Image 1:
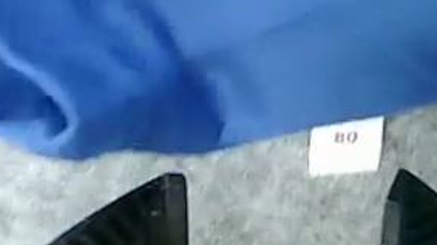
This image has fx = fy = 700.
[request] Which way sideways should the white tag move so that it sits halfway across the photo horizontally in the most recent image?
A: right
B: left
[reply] B: left
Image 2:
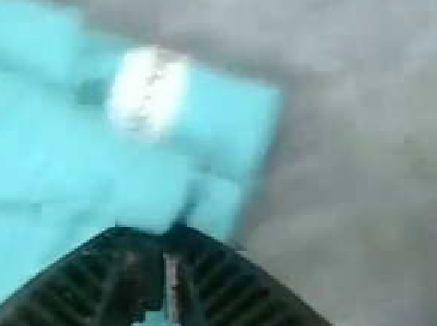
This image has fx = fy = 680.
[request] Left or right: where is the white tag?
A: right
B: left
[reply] B: left
